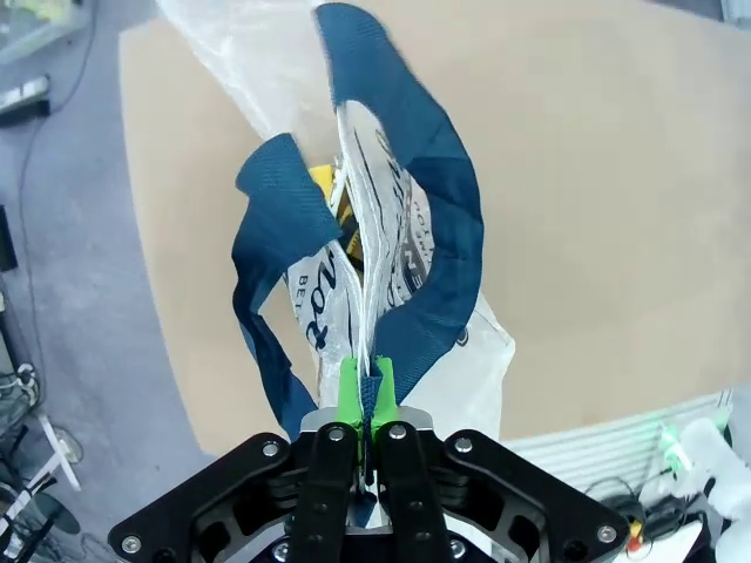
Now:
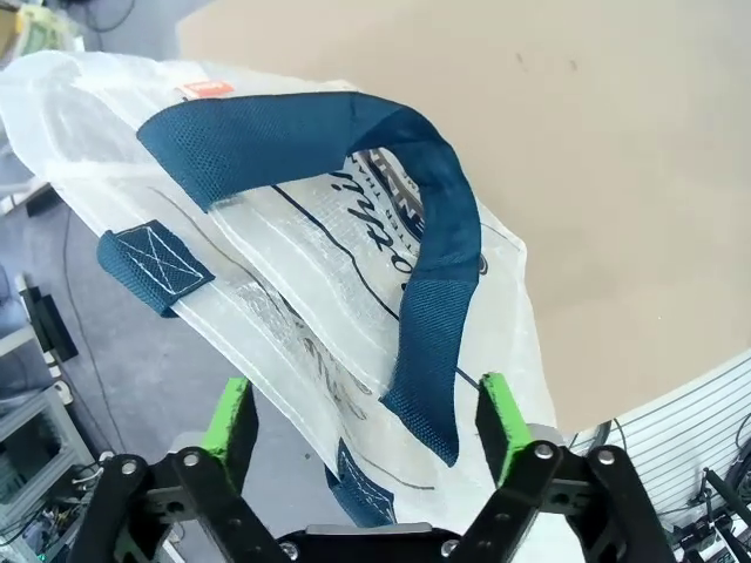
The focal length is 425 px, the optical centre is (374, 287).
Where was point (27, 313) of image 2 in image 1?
out of view
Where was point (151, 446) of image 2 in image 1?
[69, 366]
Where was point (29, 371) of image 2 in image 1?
out of view
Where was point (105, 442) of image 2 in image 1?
[26, 354]
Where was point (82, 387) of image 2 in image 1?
[15, 299]
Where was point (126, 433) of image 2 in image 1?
[47, 349]
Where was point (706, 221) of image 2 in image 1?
[551, 305]
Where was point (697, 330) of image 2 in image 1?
[521, 396]
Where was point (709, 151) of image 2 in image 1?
[572, 244]
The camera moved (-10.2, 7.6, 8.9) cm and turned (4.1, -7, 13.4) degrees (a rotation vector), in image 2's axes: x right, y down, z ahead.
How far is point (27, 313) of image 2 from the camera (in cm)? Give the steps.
Same point in image 1: out of view, so can't triangulate
Depth ≈ 137.0 cm
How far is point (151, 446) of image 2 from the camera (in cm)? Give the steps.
Same point in image 1: (69, 366)
Lens distortion: too large to triangulate
Depth ≈ 157.9 cm
